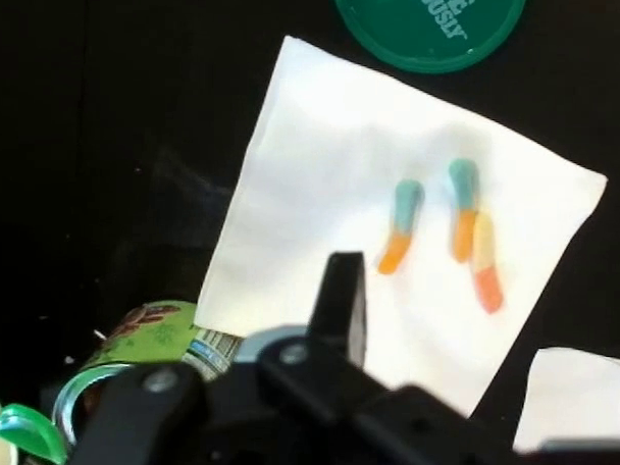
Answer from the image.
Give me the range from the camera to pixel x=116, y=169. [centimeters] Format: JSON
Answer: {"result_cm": 41.0}
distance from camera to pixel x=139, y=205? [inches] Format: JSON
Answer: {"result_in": 16.4}
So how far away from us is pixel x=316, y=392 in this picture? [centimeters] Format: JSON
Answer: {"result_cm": 10.7}
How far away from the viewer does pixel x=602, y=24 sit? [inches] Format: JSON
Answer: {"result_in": 12.5}
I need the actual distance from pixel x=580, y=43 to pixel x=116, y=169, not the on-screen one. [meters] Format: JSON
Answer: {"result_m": 0.244}
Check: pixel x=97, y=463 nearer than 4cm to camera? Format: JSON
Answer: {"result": false}
